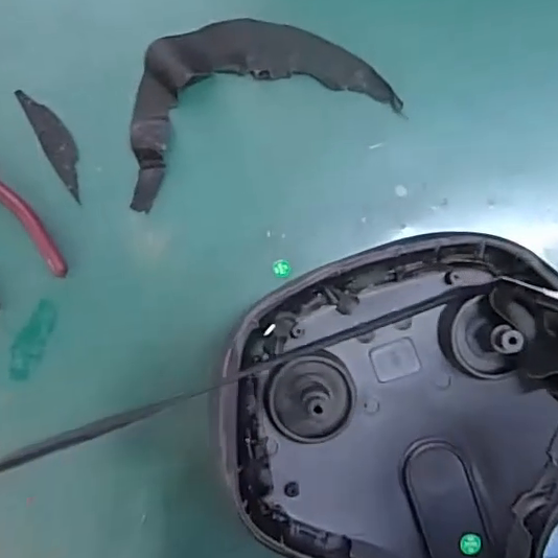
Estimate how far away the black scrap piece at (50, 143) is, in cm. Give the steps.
Edge pixels: (22, 90), (79, 203)
Real size: about 7.5 cm
Size in the image = sqrt((79 - 22)^2 + (203 - 90)^2) = 127 px
Focal length: about 600 px
Distance = focal length * real size / size in the image = 600 * 7.5 / 127 = 35.4 cm
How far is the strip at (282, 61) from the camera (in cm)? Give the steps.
Edge pixels: (131, 209), (402, 101)
Real size: about 16.8 cm
Size in the image = sqrt((402 - 131)^2 + (209 - 101)^2) = 292 px
Distance = focal length * real size / size in the image = 600 * 16.8 / 292 = 34.5 cm
